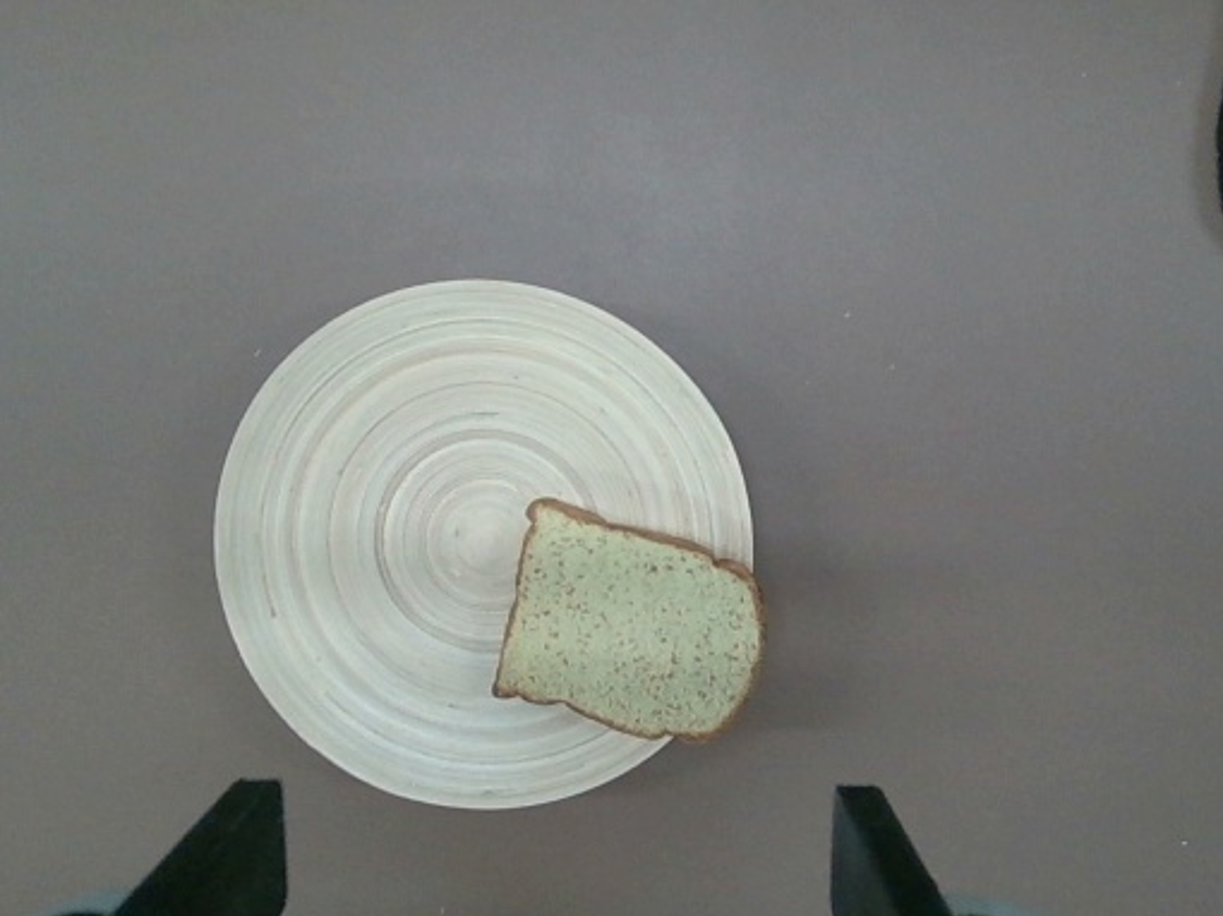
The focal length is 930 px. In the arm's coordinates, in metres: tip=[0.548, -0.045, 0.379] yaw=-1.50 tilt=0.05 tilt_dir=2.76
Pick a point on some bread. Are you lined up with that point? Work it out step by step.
Bread: at (631, 631)
Where the gripper would land: (617, 475)
Error right in the picture ≈ 0.006 m
Error up in the picture ≈ -0.082 m
Picture right, in the arm's axes = (cos(yaw), sin(yaw)) = (cos(-1.50), sin(-1.50)) = (0.071, -0.997)
Picture up, in the arm's axes = (-sin(yaw), cos(yaw)) = (0.997, 0.071)
Move = error right × picture right + error up × picture up = 0.006 × (0.071, -0.997) + (-0.082) × (0.997, 0.071) = (-0.081, -0.012) m
Target = tip + move = (0.548, -0.045) + (-0.081, -0.012) = (0.467, -0.057) m
Distance to move = √((-0.081)² + (-0.012)²) = 0.082 m
Lined up (within 0.02 m)? 0.082 ≥ 0.02, so no
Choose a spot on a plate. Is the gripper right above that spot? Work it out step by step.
Plate: at (392, 452)
Where the gripper would land: (617, 475)
Error right in the picture ≈ -0.129 m
Error up in the picture ≈ 0.015 m
Picture right, in the arm's axes = (cos(yaw), sin(yaw)) = (cos(-1.50), sin(-1.50)) = (0.071, -0.997)
Picture up, in the arm's axes = (-sin(yaw), cos(yaw)) = (0.997, 0.071)
Move = error right × picture right + error up × picture up = -0.129 × (0.071, -0.997) + 0.015 × (0.997, 0.071) = (0.006, 0.130) m
Target = tip + move = (0.548, -0.045) + (0.006, 0.130) = (0.554, 0.085) m
Distance to move = √(0.006² + 0.130²) = 0.130 m
Lined up (within 0.02 m)? 0.130 ≥ 0.02, so no
